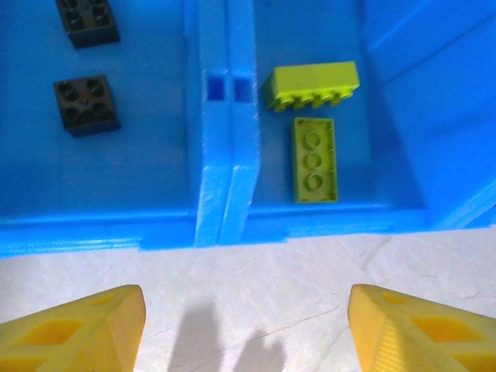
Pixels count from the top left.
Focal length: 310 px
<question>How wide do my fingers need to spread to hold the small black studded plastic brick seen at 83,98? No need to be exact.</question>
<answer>It measures about 3 centimetres.</answer>
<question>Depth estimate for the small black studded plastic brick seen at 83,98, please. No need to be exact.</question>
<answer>About 19 centimetres.</answer>
